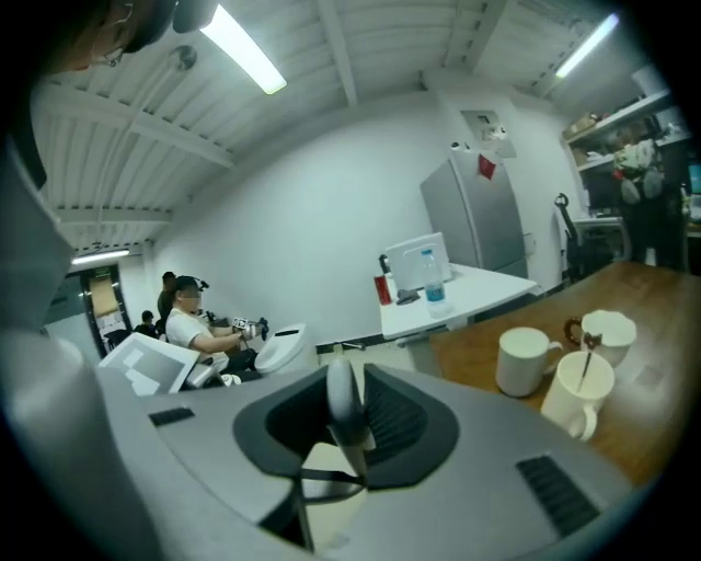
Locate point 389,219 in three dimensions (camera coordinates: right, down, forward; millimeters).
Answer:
(399, -573, 1550)

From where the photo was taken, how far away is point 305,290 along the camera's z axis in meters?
1.828

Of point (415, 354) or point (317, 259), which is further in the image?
point (317, 259)

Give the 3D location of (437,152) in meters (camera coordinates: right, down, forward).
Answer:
(0.912, -1.286, 1.340)

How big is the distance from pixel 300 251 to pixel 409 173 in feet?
4.562

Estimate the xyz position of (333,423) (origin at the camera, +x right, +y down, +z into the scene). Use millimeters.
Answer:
(-8, 81, 74)

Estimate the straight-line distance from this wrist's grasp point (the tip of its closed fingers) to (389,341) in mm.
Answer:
1858

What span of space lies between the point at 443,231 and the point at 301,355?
1658 mm

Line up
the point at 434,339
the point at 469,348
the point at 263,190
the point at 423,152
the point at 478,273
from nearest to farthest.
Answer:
the point at 469,348, the point at 434,339, the point at 478,273, the point at 423,152, the point at 263,190

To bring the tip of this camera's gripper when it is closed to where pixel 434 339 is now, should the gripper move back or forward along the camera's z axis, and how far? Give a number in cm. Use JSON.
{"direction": "forward", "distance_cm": 33.0}

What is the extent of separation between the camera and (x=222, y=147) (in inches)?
59.31

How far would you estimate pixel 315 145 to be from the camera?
1548 millimetres

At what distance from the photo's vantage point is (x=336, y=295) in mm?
1774

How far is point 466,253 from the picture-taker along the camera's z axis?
1.056 meters

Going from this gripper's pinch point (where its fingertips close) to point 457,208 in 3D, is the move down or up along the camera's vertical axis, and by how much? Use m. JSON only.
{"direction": "up", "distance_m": 0.542}

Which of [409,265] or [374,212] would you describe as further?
[374,212]

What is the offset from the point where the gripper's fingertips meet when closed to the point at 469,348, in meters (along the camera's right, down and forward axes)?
(0.306, 0.123, 0.233)

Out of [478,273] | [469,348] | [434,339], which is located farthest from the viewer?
[478,273]

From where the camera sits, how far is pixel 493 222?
0.886 m

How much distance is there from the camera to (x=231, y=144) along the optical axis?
5.016ft

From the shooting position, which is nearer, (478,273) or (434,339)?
(434,339)

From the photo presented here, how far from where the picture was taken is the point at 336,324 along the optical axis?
1841 mm

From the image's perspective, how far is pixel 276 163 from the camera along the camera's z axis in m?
1.655

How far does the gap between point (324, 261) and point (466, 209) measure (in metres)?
1.342

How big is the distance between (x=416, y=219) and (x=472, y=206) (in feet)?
2.126

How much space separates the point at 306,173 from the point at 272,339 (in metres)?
1.801

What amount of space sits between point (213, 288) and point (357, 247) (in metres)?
2.231
